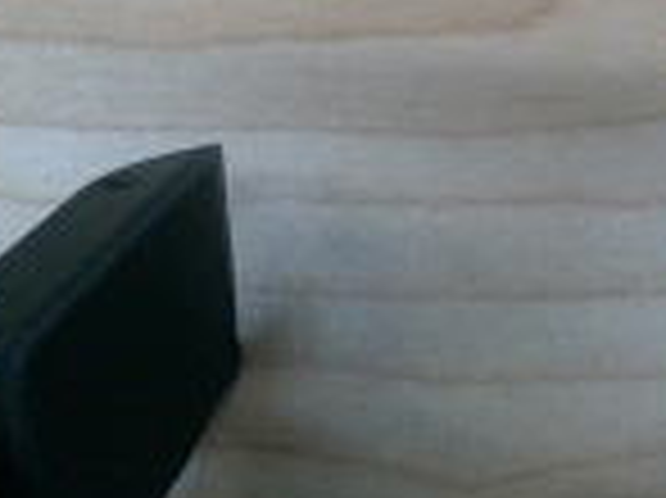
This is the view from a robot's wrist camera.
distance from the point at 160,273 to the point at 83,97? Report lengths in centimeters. 7.4 cm
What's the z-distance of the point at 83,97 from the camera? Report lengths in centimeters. 15.5 cm
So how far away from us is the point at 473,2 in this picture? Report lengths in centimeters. 15.0 cm
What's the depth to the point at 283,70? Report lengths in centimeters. 15.1 cm
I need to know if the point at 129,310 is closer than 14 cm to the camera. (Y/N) Y
